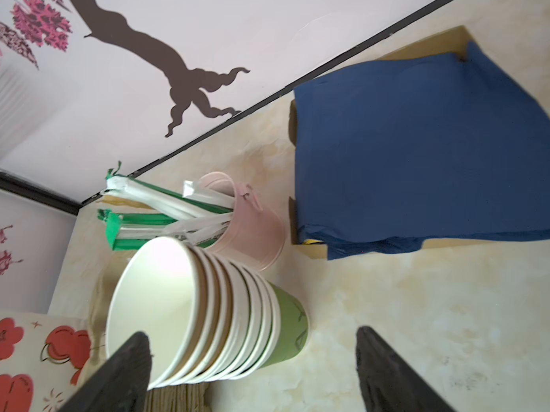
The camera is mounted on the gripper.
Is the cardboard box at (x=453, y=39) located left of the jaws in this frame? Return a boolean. False
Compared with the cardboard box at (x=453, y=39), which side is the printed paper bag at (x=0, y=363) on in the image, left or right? left
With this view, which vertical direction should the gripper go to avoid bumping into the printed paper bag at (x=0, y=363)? up
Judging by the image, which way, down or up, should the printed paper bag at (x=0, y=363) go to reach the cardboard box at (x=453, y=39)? up
